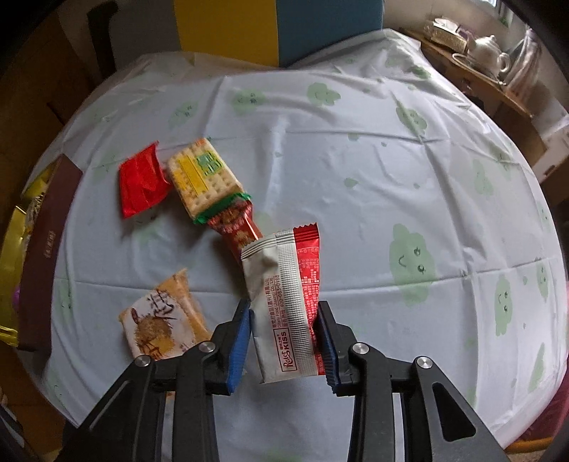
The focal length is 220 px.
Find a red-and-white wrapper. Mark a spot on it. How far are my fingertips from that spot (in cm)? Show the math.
Where the fingertips would meet: pixel (283, 308), depth ≈ 12.9 cm
Red-and-white wrapper: pixel (281, 263), depth ≈ 10.9 cm
Ahead = object depth - fingertip depth = 10.9 - 12.9 = -2.0 cm
Right of the fingertips ≈ -0.1 cm
Down from the fingertips ≈ -2.9 cm
Total distance = √(ahead² + right² + down²) = √((-2.0)² + (-0.1)² + (-2.9)²) = 3.5 cm
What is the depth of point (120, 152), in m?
0.22
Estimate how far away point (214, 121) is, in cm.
22.3
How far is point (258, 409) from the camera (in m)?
0.12
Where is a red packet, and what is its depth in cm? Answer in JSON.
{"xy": [143, 183], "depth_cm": 18.0}
